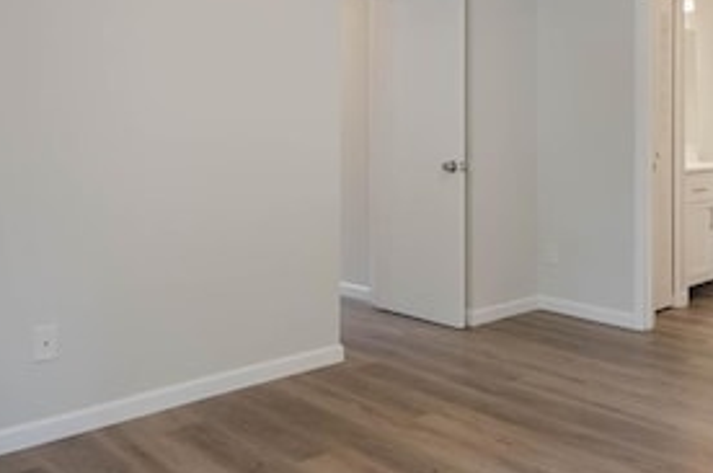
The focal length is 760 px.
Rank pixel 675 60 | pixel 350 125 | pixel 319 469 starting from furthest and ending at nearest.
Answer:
1. pixel 350 125
2. pixel 675 60
3. pixel 319 469

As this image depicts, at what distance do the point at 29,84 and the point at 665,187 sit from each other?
340 centimetres

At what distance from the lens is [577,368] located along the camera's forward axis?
143 inches

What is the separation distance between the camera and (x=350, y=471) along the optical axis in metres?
2.71

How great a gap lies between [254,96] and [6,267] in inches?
45.0

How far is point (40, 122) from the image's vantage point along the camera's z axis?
9.82 feet

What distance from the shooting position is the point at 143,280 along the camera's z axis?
3307 mm

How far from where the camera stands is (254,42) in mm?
3431

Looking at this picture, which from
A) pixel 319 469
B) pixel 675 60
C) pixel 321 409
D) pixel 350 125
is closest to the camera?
pixel 319 469

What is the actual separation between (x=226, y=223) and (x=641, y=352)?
7.01ft

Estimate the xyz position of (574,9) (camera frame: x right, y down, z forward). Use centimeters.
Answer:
(132, -138, 436)

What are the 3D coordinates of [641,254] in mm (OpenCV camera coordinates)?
(1625, 109, 4187)

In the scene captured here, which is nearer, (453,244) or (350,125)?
(453,244)

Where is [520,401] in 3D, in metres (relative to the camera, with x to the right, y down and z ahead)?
(0.70, 0.68, 3.24)

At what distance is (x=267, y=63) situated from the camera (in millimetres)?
3480

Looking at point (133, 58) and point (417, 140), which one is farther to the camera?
point (417, 140)

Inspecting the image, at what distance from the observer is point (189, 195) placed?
3362mm

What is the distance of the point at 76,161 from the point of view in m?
3.09

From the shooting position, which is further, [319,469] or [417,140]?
[417,140]

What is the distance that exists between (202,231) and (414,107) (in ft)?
5.53

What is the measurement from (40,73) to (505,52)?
8.44 feet

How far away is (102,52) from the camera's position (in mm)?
3083

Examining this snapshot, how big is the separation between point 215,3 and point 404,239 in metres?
1.99
